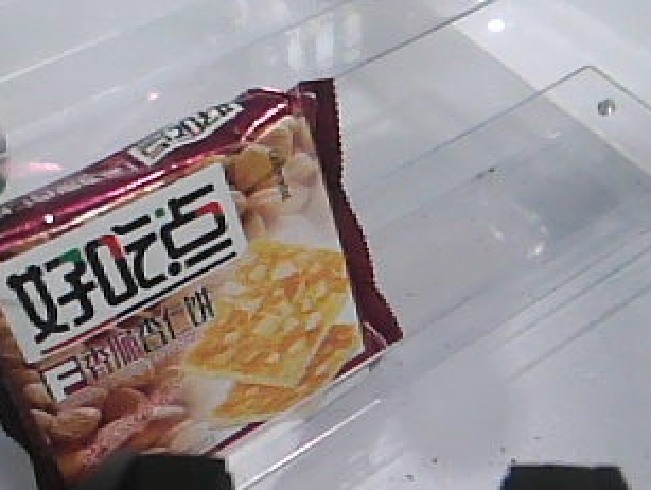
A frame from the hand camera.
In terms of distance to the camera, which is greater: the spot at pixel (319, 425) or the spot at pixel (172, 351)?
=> The spot at pixel (319, 425)
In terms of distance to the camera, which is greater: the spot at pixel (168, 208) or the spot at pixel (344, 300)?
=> The spot at pixel (344, 300)
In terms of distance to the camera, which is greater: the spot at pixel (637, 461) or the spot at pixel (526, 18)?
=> The spot at pixel (526, 18)
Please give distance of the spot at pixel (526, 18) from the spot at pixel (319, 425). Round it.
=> Around 29 centimetres
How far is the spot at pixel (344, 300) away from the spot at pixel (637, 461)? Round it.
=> Around 13 centimetres
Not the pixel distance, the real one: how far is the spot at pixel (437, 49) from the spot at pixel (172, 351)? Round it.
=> Around 29 centimetres
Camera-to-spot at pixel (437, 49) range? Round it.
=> Around 57 centimetres
